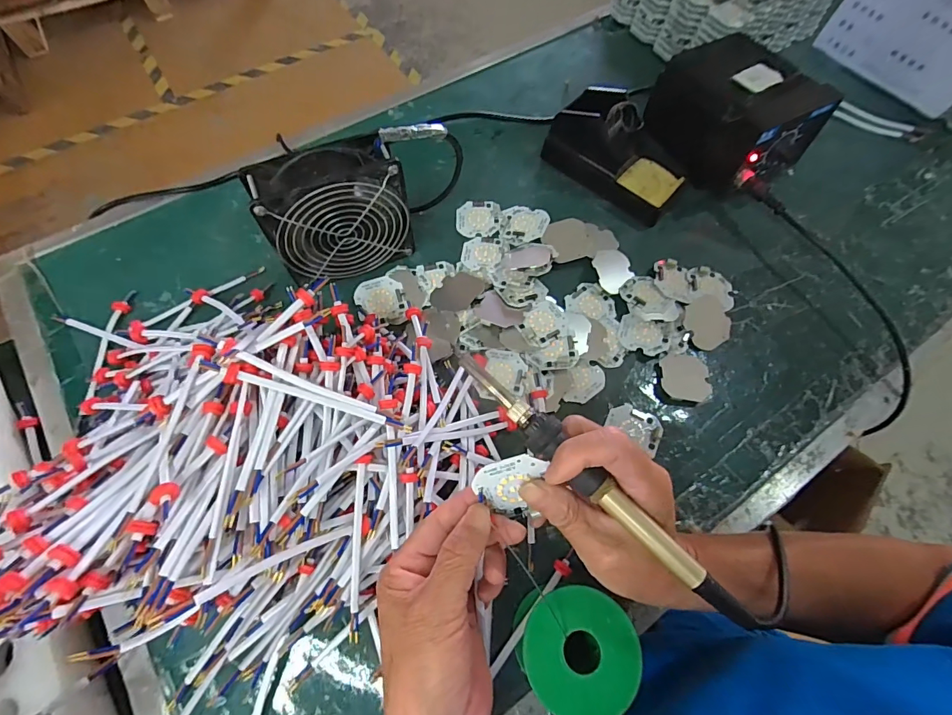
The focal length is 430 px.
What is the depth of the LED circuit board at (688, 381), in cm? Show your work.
Opposite edges: (660, 386), (712, 386)
Real size ~ 4.7 cm
Size in pixels = 712 - 660 = 52 px
Distance from the camera = focal length * real size / size in pixels = 430 * 4.7 / 52 = 38.9 cm
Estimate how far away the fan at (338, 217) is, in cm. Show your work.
Opposite edges: (249, 211), (404, 176)
Real size ~ 14.2 cm
Size in pixels = sqrt((404 - 249)**2 + (211 - 176)**2) = 159 px
Distance from the camera = focal length * real size / size in pixels = 430 * 14.2 / 159 = 38.4 cm
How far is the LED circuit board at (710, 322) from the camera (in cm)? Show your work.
Opposite edges: (693, 299), (717, 347)
Real size ~ 5.2 cm
Size in pixels = sqrt((717 - 693)**2 + (347 - 299)**2) = 54 px
Distance from the camera = focal length * real size / size in pixels = 430 * 5.2 / 54 = 41.4 cm
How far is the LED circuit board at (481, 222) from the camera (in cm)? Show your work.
Opposite edges: (455, 219), (500, 219)
Real size ~ 4.8 cm
Size in pixels = 500 - 455 = 45 px
Distance from the camera = focal length * real size / size in pixels = 430 * 4.8 / 45 = 45.9 cm
